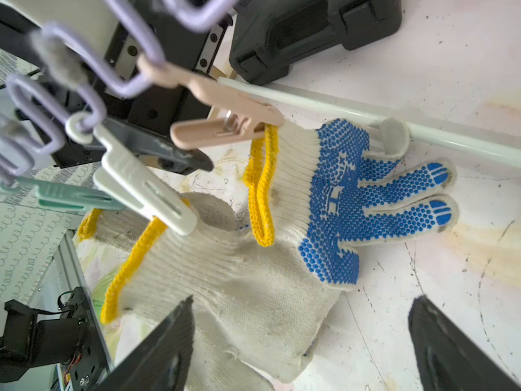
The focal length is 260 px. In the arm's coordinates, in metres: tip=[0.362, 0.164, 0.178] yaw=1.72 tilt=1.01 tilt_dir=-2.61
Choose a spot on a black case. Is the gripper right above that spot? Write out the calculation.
Black case: at (338, 3)
Spot straight below the gripper: (397, 305)
Error right in the image ≈ -0.006 m
Error up in the image ≈ 0.274 m
Image right, in the arm's axes = (cos(yaw), sin(yaw)) = (cos(1.72), sin(1.72)) = (-0.149, 0.989)
Image up, in the arm's axes = (-sin(yaw), cos(yaw)) = (-0.989, -0.149)
Move = error right × image right + error up × image up = -0.006 × (-0.149, 0.989) + 0.274 × (-0.989, -0.149) = (-0.270, -0.047) m
Goal = tip + move = (0.362, 0.164) + (-0.270, -0.047) = (0.092, 0.117) m
Distance to move = √((-0.270)² + (-0.047)²) = 0.274 m
Lined up (within 0.02 m)? 0.274 ≥ 0.02, so no
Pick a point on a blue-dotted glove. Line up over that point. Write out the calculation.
Blue-dotted glove: at (340, 205)
Spot straight below the gripper: (397, 305)
Error right in the image ≈ -0.010 m
Error up in the image ≈ 0.060 m
Image right, in the arm's axes = (cos(yaw), sin(yaw)) = (cos(1.72), sin(1.72)) = (-0.149, 0.989)
Image up, in the arm's axes = (-sin(yaw), cos(yaw)) = (-0.989, -0.149)
Move = error right × image right + error up × image up = -0.010 × (-0.149, 0.989) + 0.060 × (-0.989, -0.149) = (-0.058, -0.019) m
Goal = tip + move = (0.362, 0.164) + (-0.058, -0.019) = (0.304, 0.145) m
Distance to move = √((-0.058)² + (-0.019)²) = 0.061 m
Lined up before the move (within 0.02 m)? 0.061 ≥ 0.02, so no
